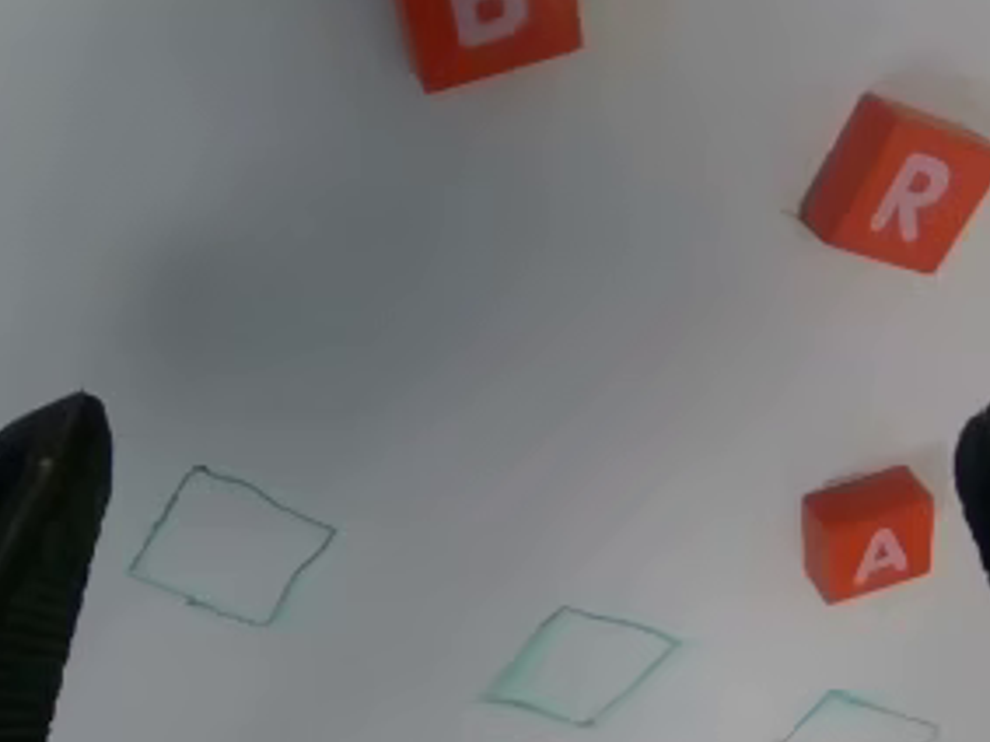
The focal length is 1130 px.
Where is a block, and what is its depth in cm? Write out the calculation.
Location: (904, 176)
Opposite edges: (829, 152), (966, 221)
Apparent span = sqrt((966 - 829)^2 + (221 - 152)^2) = 153 px
True span ≈ 3.3 cm
Distance from the camera = focal length * true span / apparent span = 1130 * 3.3 / 153 = 24.4 cm
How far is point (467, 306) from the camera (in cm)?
24.9
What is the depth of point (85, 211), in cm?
21.9
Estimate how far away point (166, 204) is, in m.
0.222
